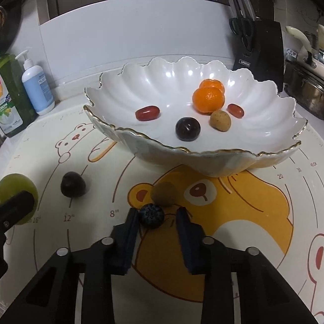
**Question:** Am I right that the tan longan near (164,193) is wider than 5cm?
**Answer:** No

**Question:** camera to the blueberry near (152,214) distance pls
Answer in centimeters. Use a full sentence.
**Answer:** The blueberry near (152,214) is at a depth of 11.8cm.

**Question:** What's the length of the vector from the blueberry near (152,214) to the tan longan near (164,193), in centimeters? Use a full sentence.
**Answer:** The actual distance between the blueberry near (152,214) and the tan longan near (164,193) is close to 2.0cm.

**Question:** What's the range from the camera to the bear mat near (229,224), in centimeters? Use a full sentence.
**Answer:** The bear mat near (229,224) has a depth from the camera of 12.0cm.

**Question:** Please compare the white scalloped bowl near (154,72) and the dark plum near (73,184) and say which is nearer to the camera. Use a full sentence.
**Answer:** When the white scalloped bowl near (154,72) and the dark plum near (73,184) are compared by distance to the camera, the closer is the dark plum.

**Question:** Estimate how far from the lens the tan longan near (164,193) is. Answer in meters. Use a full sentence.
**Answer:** The distance from the camera to the tan longan near (164,193) is 0.126m.

